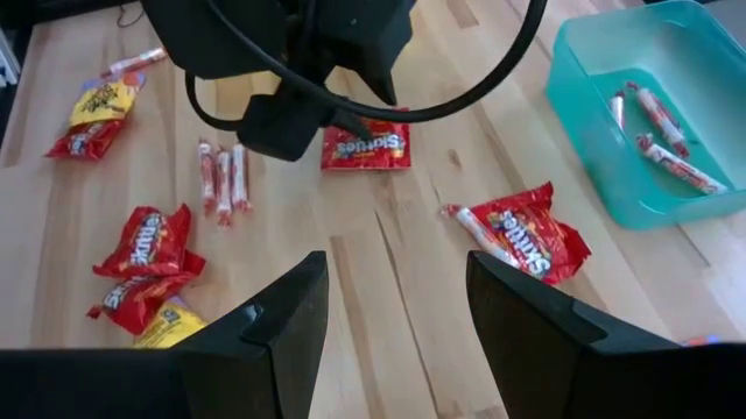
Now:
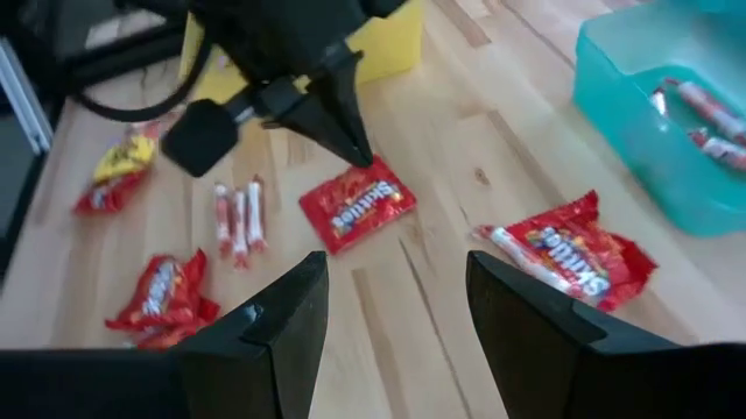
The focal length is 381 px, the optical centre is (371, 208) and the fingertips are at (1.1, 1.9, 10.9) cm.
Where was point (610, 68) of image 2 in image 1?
[578, 68]
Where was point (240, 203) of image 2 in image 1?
[225, 163]
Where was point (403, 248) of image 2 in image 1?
[379, 221]
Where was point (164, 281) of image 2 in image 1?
[150, 233]
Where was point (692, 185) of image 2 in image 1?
[630, 187]
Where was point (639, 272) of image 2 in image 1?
[576, 257]
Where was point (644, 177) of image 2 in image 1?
[594, 173]
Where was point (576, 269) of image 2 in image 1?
[525, 250]
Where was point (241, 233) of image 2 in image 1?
[226, 193]
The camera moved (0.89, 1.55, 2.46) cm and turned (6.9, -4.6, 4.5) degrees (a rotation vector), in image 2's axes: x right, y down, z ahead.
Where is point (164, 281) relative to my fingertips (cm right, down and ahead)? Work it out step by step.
In image 1: (150, 233)
Lens distortion: small
With the camera's turn undone = (150, 233) rotated by (-6.9, 4.6, -4.5) degrees = (190, 293)
Parallax in x = 190 − 164 = 26 px
Pixels from centre = 190 − 371 = -181 px
Depth = (focal length × move right − pixels from centre × move ahead) / parallax = (381 × 0.89 − (-181) × 2.46) / 26 = (339.09 − (-445.26)) / 26 = 784.35 / 26 = 30.2 cm
Right of the camera ≈ -16.6 cm
Down from the camera ≈ 5.8 cm
From the fingertips = (right, down, depth) − fingertips = (-16.6, 5.8, 30.2) − (1.1, 1.9, 10.9) = (-17.7, 3.9, 19.3) cm
Between the fingers? no
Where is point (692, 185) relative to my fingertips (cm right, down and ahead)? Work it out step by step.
In image 1: (630, 187)
Lens distortion: small
With the camera's turn undone = (630, 187) rotated by (-6.9, 4.6, -4.5) degrees = (676, 210)
Parallax in y = 210 − 185 = 25 px
Pixels from centre = 210 − 208 = 2 px
Depth = (focal length × move down − pixels from centre × move ahead) / parallax = (381 × 1.55 − 2 × 2.46) / 25 = (590.55 − 4.92) / 25 = 585.63 / 25 = 23.4 cm
Right of the camera ≈ 20.0 cm
Down from the camera ≈ -1.4 cm
From the fingertips = (right, down, depth) − fingertips = (20.0, -1.4, 23.4) − (1.1, 1.9, 10.9) = (18.9, -3.3, 12.5) cm
Between the fingers? no
